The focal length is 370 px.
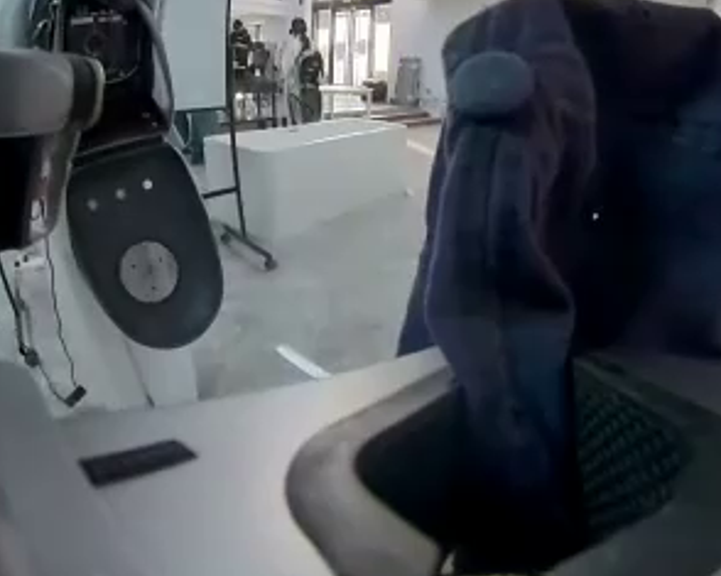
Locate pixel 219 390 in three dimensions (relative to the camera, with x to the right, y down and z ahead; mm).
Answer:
(-534, 392, 1542)

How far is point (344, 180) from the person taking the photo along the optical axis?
282.4 centimetres

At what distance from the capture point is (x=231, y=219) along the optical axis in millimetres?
2637

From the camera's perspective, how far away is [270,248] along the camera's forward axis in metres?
2.483

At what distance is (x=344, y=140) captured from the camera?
8.790ft

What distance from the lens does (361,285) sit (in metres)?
2.066

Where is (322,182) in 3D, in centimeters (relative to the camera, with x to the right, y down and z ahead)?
(-28.9, -71.4, 267.1)

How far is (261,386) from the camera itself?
1543mm

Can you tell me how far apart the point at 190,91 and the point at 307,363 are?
1407 mm

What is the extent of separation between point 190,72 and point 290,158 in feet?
2.646

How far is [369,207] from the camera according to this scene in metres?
3.056

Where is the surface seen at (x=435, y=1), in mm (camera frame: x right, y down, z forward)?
(640, -3431, 3637)

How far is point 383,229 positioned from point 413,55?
2930 millimetres

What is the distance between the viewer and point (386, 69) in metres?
4.295

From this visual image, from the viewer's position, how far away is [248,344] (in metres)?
1.745
